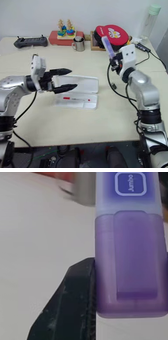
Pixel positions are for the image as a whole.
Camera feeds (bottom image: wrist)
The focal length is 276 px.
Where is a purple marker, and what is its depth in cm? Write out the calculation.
Location: (129, 201)
Endpoints: (96, 202), (160, 199)
Apparent span = √((160 − 96)² + (202 − 199)²) = 64 px
Real span ≈ 2.5 cm
Depth = focal length × real span / apparent span = 276 × 2.5 / 64 = 10.8 cm
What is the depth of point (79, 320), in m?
0.066
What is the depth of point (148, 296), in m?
0.089
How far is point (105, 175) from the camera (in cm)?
11.1
